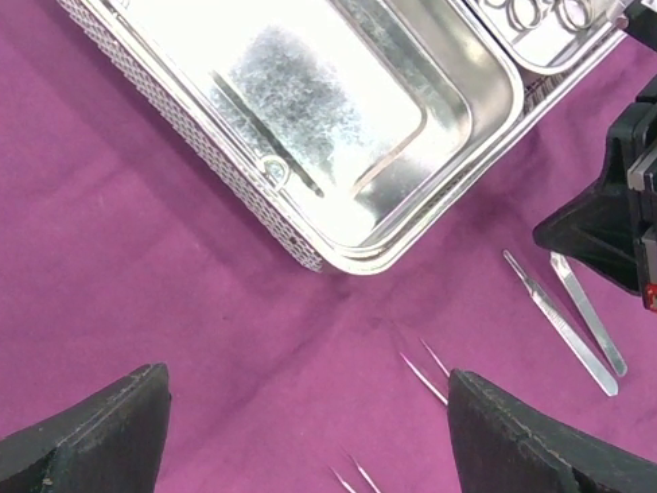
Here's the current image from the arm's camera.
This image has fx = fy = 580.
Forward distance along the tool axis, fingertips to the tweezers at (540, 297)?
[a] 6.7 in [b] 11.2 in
a
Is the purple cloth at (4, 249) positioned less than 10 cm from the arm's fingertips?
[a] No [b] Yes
a
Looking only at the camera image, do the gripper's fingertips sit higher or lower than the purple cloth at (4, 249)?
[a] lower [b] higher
a
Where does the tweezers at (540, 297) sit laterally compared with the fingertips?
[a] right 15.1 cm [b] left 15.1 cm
a
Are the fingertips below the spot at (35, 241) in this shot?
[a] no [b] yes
b
